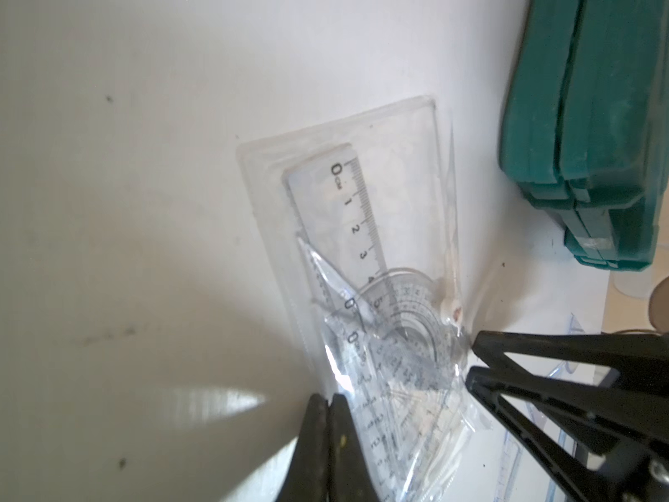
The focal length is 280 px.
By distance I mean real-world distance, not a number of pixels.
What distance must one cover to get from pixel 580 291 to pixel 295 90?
0.408m

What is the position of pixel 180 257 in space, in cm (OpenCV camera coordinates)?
(-3.7, 0.2, 6.6)

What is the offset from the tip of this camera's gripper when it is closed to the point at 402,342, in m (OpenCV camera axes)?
(0.032, -0.012, 0.030)

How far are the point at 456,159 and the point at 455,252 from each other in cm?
4.3

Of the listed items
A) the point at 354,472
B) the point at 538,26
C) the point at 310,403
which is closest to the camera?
the point at 354,472

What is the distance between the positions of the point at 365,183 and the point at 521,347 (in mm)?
141

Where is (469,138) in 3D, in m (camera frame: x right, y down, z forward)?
(0.067, -0.053, 0.141)

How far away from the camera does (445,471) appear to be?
0.168 m

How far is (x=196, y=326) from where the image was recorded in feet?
0.234

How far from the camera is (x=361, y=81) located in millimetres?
92

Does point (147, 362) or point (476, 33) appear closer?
point (147, 362)

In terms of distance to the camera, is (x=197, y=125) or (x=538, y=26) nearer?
(x=197, y=125)

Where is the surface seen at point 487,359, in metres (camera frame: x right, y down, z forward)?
(0.092, 0.061, 0.171)

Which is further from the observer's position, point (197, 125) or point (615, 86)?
point (615, 86)

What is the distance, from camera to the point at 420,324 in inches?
5.23

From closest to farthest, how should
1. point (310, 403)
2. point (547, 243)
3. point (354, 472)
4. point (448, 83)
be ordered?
point (354, 472), point (310, 403), point (448, 83), point (547, 243)

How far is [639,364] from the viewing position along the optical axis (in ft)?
0.492

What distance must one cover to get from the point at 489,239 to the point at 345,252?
111 mm

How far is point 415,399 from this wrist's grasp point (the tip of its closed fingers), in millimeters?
62

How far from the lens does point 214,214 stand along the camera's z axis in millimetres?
70

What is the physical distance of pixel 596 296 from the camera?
40.6cm

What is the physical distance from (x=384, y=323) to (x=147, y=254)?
88mm

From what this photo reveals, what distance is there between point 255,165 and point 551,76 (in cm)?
15.8

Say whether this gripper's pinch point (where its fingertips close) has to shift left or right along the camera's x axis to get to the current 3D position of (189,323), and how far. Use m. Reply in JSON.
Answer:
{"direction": "left", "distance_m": 0.035}

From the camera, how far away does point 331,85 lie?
8.5cm

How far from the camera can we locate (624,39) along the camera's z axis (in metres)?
0.127

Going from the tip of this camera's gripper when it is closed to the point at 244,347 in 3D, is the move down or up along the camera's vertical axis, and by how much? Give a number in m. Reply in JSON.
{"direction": "up", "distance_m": 0.024}
